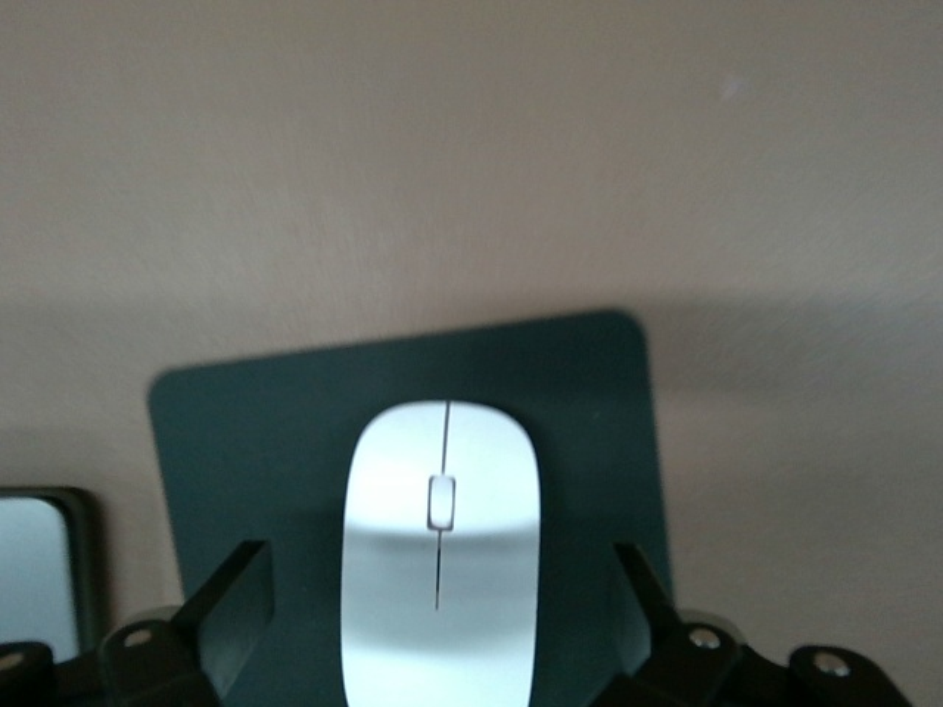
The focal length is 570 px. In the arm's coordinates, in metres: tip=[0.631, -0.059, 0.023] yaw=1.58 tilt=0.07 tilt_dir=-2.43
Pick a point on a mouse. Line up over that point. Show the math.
Mouse: pixel (439, 556)
Going straight down, the gripper lands at: (440, 575)
Offset right in the image ~ 0.000 m
Offset up in the image ~ 0.006 m
Image right, in the arm's axes = (cos(yaw), sin(yaw)) = (cos(1.58), sin(1.58)) = (-0.009, 1.000)
Image up, in the arm's axes = (-sin(yaw), cos(yaw)) = (-1.000, -0.009)
Move = offset right * image right + offset up * image up = 0.000 * (-0.009, 1.000) + 0.006 * (-1.000, -0.009) = (-0.006, 0.000) m
Target = tip + move = (0.631, -0.059) + (-0.006, 0.000) = (0.625, -0.059) m
Distance to move = sqrt((-0.006)**2 + 0.000**2) = 0.006 m
Lined up before moving (within 0.02 m)? 0.006 < 0.02, so yes
